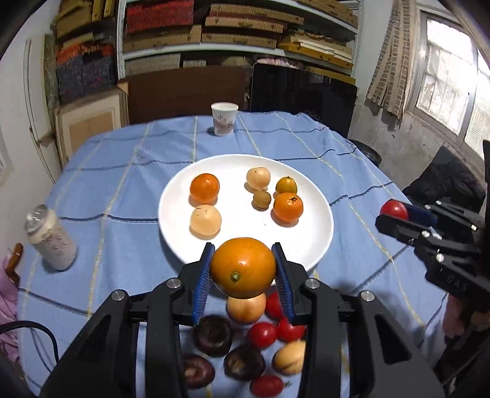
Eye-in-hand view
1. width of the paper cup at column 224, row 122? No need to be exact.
6 cm.
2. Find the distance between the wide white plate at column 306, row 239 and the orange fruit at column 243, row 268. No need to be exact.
20 cm.
